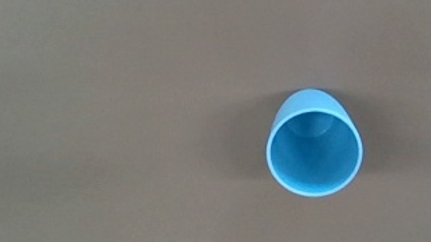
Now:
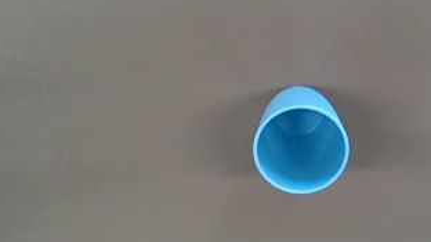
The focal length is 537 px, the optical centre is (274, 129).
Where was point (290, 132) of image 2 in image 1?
[301, 134]
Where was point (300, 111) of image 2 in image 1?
[313, 114]
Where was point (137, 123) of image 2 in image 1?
[147, 122]
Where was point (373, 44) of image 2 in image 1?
[386, 49]
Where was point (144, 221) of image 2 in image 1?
[151, 221]
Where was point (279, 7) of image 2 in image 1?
[293, 10]
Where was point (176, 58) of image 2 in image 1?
[188, 58]
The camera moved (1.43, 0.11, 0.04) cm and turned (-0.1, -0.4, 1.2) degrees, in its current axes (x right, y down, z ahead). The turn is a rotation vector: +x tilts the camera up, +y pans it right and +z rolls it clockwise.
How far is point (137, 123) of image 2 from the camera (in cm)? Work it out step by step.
Match in image 1: (147, 122)
Lens distortion: small
Without the rotation = (147, 122) rotated by (0.1, 0.4, -1.2) degrees = (151, 124)
Disparity in x = 151 − 137 = 14 px
Pixels from centre = 151 − 274 = -123 px
Depth = (focal length × move right − pixels from centre × move ahead) ÷ disparity = (537 × 1.43 − (-123) × 0.04) ÷ 14 = (767.91 − (-4.92)) ÷ 14 = 772.83 ÷ 14 = 55.2 cm
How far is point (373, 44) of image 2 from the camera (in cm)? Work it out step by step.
Match in image 1: (386, 49)
Lens distortion: small
Without the rotation = (386, 49) rotated by (0.1, 0.4, -1.2) degrees = (388, 46)
Disparity in x = 388 − 373 = 15 px
Pixels from centre = 388 − 274 = 114 px
Depth = (focal length × move right − pixels from centre × move ahead) ÷ disparity = (537 × 1.43 − 114 × 0.04) ÷ 15 = (767.91 − 4.56) ÷ 15 = 763.35 ÷ 15 = 50.9 cm
